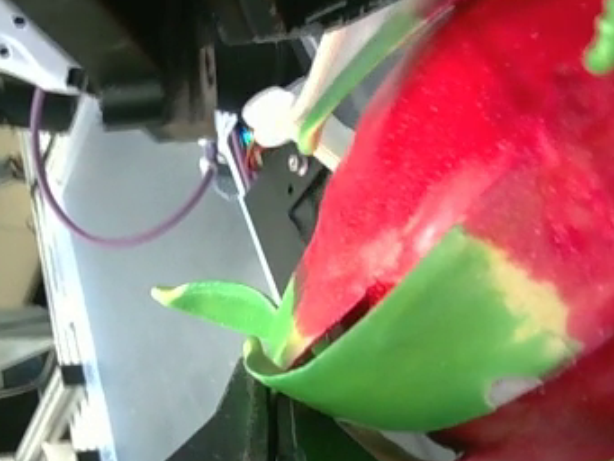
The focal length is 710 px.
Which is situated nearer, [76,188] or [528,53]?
[528,53]

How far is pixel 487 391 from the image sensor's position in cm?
9.2

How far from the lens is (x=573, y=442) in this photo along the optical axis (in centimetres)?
9.9

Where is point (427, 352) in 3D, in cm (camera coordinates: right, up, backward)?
(1.6, -1.6, -9.1)

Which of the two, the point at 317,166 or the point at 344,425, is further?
the point at 317,166

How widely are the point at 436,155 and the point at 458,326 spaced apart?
0.023 meters

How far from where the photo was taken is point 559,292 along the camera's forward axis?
8.7cm

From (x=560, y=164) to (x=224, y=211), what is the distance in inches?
18.95

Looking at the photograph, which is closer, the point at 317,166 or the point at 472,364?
the point at 472,364

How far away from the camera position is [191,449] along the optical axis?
3.66 inches

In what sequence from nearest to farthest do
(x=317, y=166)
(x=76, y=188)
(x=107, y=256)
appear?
(x=317, y=166), (x=107, y=256), (x=76, y=188)

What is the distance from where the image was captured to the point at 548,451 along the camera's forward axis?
0.330ft

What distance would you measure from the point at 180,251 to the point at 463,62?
53.5 centimetres

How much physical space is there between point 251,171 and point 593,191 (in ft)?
1.470

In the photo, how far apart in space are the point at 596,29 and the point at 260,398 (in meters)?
0.070

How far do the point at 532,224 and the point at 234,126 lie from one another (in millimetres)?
473

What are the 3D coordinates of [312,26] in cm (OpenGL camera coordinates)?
(0.1, 3.4, -12.1)

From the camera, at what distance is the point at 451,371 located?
0.091m

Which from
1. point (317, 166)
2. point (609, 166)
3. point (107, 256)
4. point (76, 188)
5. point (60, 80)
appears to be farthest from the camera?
point (76, 188)

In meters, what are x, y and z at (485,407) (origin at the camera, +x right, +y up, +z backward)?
(0.024, -0.024, -0.093)

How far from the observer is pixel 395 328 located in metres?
0.090

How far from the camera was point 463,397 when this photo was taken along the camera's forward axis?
0.093 meters

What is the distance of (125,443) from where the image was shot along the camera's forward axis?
688 millimetres
